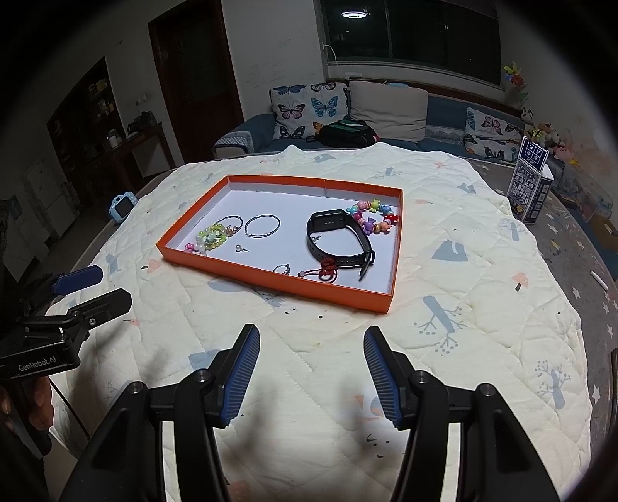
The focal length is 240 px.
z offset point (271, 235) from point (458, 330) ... 12.3 cm
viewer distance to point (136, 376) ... 17.9 cm
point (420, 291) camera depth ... 21.9 cm
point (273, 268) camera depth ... 26.5 cm
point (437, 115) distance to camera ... 143.5 cm
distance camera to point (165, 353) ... 19.9 cm
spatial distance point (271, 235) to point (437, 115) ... 197.5 cm
